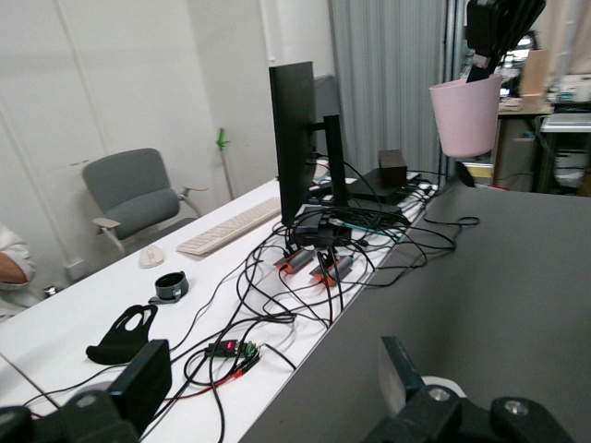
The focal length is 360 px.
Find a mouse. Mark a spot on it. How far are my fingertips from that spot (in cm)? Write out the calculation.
Where the fingertips would meet: at (276, 360), depth: about 16.4 cm
Mouse: at (152, 258), depth: about 101.5 cm
Forward = object depth - fingertip depth = 101.5 - 16.4 = 85.1 cm
Right of the fingertips: about -40.4 cm
Down from the fingertips: about 3.3 cm
Distance = sqrt(forward^2 + right^2 + down^2) = sqrt(85.1^2 + (-40.4)^2 + 3.3^2) = 94.3 cm
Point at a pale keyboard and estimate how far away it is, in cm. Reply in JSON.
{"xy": [226, 227], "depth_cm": 113.0}
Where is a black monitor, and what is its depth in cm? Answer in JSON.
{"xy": [294, 138], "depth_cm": 79.5}
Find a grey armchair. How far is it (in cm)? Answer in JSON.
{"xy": [134, 196], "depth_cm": 197.9}
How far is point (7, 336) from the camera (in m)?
0.781
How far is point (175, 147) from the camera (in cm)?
239.0
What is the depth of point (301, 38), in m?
2.190
